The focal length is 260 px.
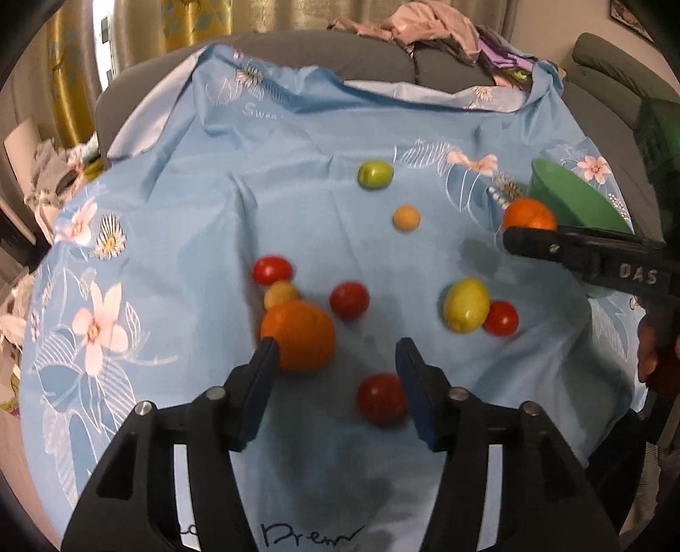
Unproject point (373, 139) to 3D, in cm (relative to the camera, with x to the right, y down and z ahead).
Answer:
(4.9, -21.1, 35.8)

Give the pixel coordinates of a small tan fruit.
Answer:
[280, 295]

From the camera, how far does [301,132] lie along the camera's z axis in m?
0.35

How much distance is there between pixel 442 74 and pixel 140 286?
0.74m

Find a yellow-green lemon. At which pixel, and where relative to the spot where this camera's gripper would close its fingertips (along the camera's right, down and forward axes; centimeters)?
(466, 304), offset (8.6, -1.6, 3.3)

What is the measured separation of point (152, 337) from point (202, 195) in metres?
0.14

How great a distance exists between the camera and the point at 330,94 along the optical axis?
17.15 inches

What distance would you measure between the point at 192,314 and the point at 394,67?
64.1 cm

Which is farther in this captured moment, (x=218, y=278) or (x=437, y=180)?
(x=437, y=180)

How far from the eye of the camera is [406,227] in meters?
0.24

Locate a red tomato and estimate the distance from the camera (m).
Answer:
(500,319), 0.166 m

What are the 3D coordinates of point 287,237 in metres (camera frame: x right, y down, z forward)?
(-0.049, -0.037, 0.231)

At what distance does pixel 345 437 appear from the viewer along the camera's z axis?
129 mm

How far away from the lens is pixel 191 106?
0.35 meters

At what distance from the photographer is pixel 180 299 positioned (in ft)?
0.59

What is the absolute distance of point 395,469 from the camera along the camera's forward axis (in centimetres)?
11.3

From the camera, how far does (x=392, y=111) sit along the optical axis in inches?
18.92

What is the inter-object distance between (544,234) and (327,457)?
0.579ft

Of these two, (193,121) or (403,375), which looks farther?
(193,121)

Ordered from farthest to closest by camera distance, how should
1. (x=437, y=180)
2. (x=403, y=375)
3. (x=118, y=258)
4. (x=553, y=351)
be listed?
(x=437, y=180) → (x=118, y=258) → (x=553, y=351) → (x=403, y=375)
